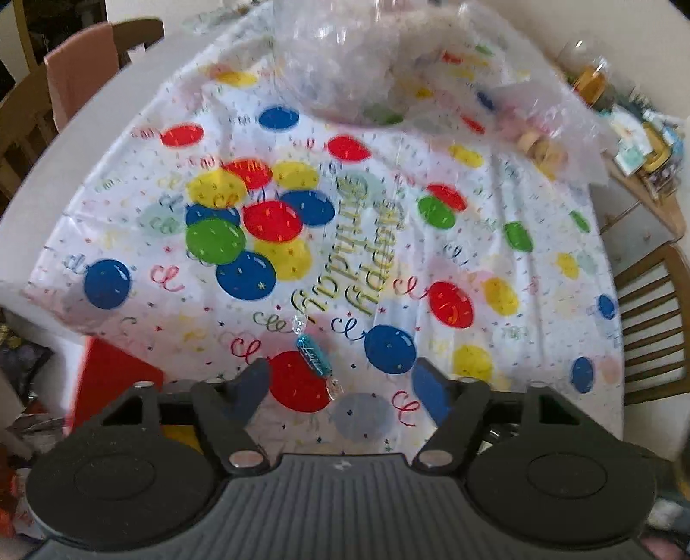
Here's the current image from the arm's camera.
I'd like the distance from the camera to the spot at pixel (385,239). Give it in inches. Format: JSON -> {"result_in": 11}
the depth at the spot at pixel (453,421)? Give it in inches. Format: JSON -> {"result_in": 3}
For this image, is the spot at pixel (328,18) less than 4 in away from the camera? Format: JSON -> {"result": false}
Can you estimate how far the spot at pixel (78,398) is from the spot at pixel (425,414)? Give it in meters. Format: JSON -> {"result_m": 0.23}
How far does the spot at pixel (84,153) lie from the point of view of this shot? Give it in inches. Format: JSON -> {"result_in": 10}
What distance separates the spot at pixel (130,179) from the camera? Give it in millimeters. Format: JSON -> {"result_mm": 252}
